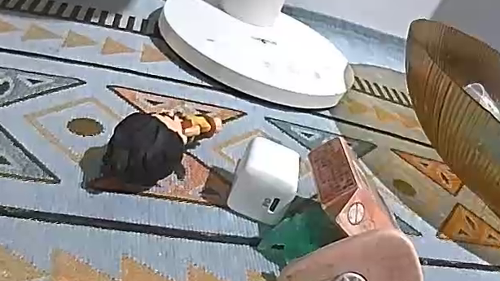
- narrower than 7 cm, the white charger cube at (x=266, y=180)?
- Yes.
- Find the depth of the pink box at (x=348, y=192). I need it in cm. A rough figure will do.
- 21 cm.
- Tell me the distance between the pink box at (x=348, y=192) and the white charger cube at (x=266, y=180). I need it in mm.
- 38 mm.
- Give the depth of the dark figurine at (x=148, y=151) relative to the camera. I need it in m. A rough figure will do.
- 0.20 m.
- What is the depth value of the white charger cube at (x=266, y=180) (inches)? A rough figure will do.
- 9 in.
